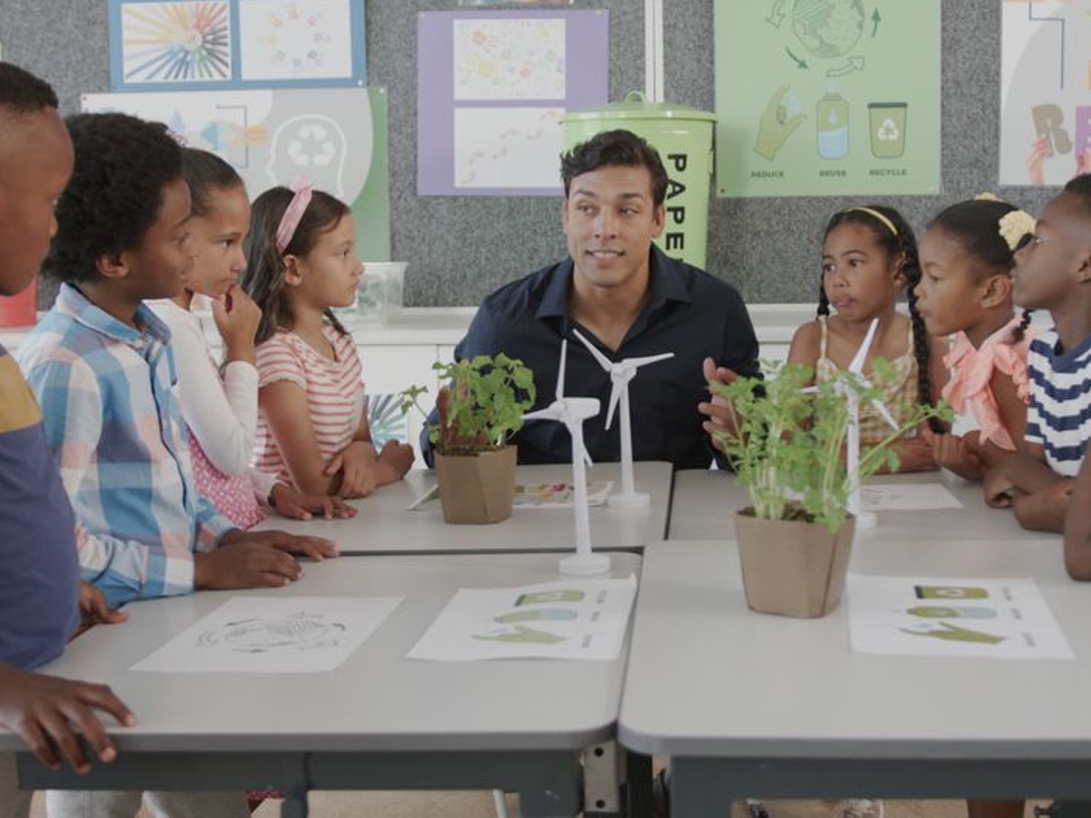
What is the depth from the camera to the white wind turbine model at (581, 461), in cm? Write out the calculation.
Edges: (562, 340), (578, 576)
Real size across the view ~ 23.7 cm
Size in pixels = sqrt((578 - 562)**2 + (576 - 340)**2) = 237 px
Focal length ~ 1460 px
Depth = focal length * real size / size in pixels = 1460 * 23.7 / 237 = 146.0 cm
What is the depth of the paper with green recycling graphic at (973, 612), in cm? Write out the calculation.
Edges: (848, 617), (1058, 622)
Real size across the view ~ 17.6 cm
Size in pixels = sqrt((1058 - 848)**2 + (622 - 617)**2) = 210 px
Depth = focal length * real size / size in pixels = 1460 * 17.6 / 210 = 122.4 cm
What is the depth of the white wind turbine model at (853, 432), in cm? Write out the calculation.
Edges: (871, 319), (871, 527)
Real size across the view ~ 21.5 cm
Size in pixels = 527 - 319 = 208 px
Depth = focal length * real size / size in pixels = 1460 * 21.5 / 208 = 150.9 cm
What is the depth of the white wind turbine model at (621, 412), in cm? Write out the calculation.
Edges: (638, 356), (613, 506)
Real size across the view ~ 18.9 cm
Size in pixels = sqrt((638 - 613)**2 + (506 - 356)**2) = 152 px
Depth = focal length * real size / size in pixels = 1460 * 18.9 / 152 = 181.5 cm
